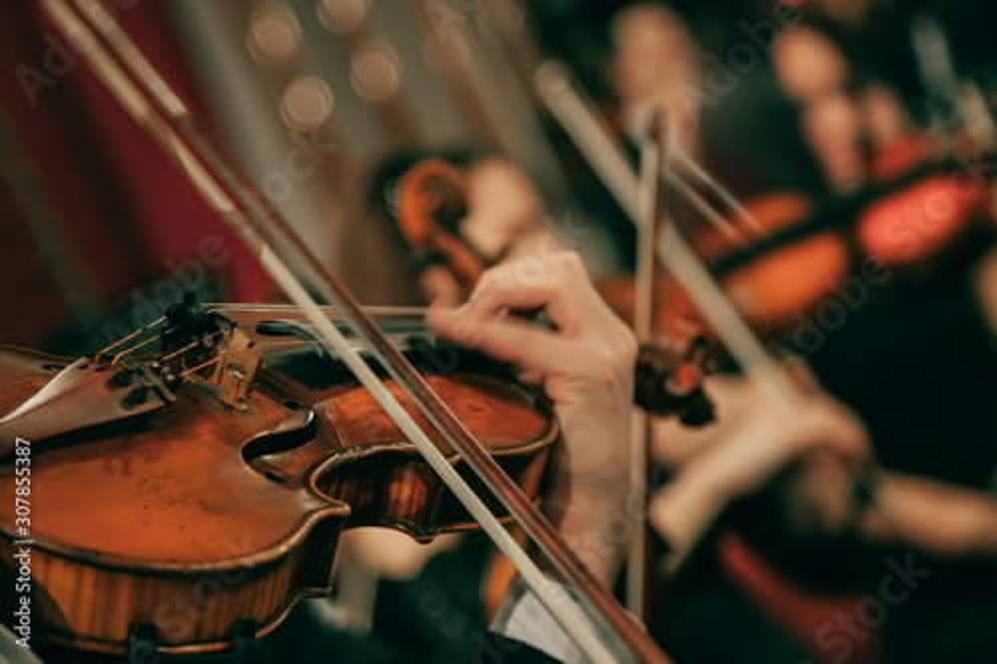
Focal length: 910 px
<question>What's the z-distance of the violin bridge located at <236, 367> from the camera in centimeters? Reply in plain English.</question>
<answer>It's 43.3 centimeters away.</answer>
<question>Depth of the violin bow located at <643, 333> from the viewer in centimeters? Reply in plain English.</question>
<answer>About 67.9 centimeters.</answer>
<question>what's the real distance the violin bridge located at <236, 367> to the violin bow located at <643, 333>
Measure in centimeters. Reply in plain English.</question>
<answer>Just about 33.8 centimeters.</answer>
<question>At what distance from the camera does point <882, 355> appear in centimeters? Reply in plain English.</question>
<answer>Maybe 86.0 centimeters.</answer>
